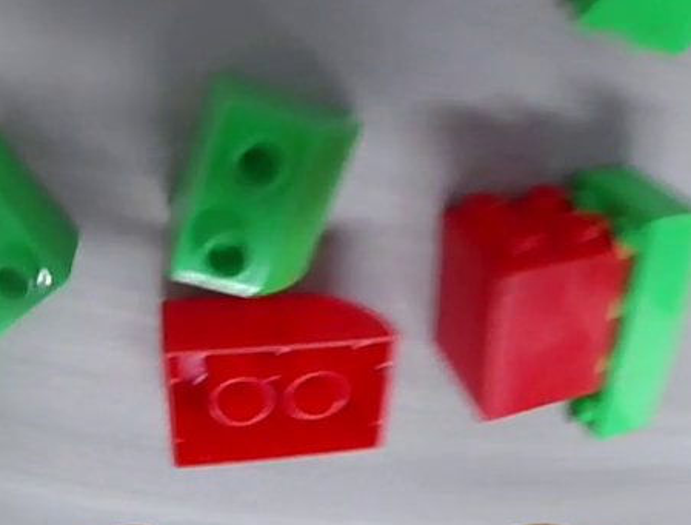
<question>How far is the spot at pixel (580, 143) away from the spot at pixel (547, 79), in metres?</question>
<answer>0.020 m</answer>
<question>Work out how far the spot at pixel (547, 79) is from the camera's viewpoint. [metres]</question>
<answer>0.140 m</answer>
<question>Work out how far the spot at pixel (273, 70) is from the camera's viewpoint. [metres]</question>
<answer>0.123 m</answer>
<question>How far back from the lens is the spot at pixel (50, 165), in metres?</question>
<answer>0.119 m</answer>
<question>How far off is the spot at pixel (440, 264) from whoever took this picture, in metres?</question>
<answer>0.153 m</answer>
